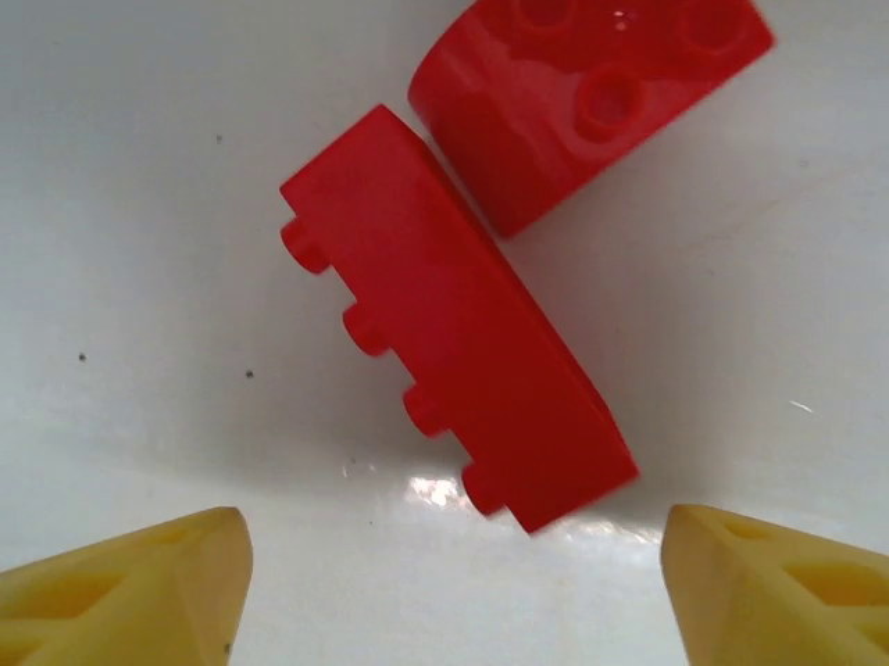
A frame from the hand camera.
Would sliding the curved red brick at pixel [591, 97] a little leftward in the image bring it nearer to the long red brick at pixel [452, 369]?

yes

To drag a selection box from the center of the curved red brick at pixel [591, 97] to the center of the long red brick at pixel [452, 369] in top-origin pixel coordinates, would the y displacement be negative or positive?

positive

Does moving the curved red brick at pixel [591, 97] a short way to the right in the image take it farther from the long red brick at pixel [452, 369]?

yes

